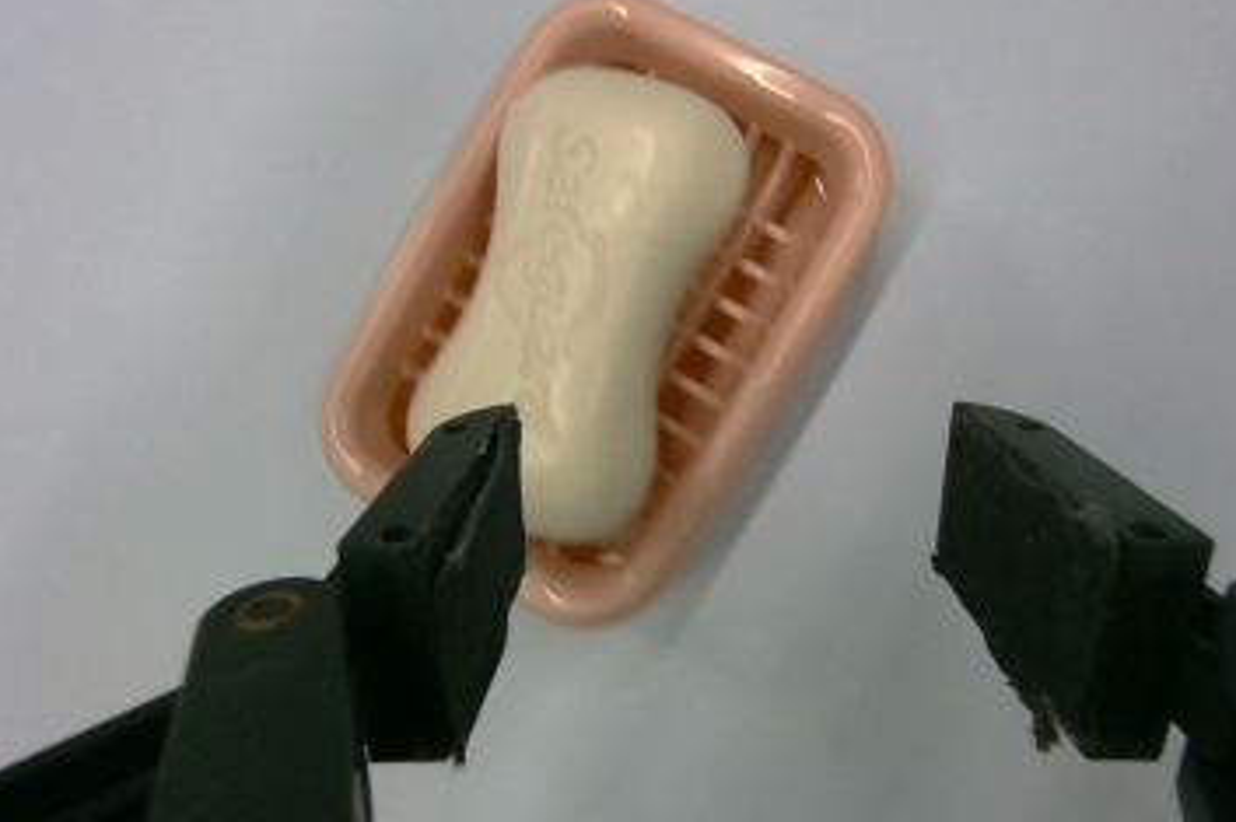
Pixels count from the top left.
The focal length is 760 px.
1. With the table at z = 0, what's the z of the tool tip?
2.7 inches
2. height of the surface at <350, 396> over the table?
1.1 inches
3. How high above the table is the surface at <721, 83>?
1.0 inches
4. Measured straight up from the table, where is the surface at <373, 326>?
1.1 inches
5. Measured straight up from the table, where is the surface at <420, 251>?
1.2 inches
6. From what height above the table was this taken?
7.2 inches
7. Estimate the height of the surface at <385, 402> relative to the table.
0.9 inches
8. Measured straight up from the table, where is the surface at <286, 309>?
0.0 inches
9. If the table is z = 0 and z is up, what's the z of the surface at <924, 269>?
0.0 inches
